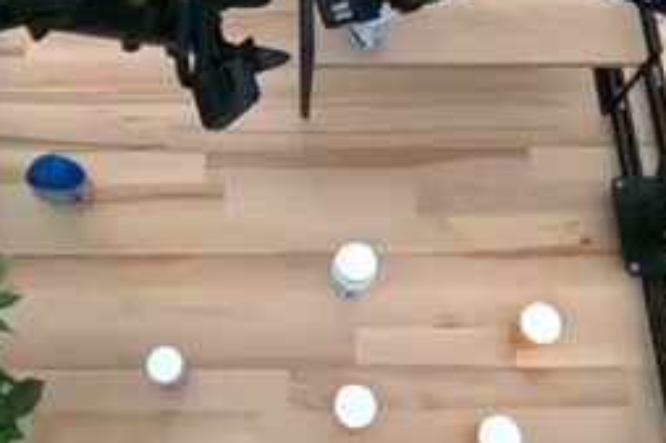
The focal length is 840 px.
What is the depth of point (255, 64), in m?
0.626
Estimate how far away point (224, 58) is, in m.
0.617
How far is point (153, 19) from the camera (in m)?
0.605
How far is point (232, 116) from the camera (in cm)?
62.6
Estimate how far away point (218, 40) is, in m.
0.641
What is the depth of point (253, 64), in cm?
62.4
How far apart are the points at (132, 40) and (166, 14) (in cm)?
3.6
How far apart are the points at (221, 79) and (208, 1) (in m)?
0.058
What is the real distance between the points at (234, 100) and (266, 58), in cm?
7.2
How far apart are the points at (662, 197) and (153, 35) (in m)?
0.614
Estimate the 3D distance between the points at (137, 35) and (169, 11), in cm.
3.0
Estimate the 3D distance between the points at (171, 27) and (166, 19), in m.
0.009
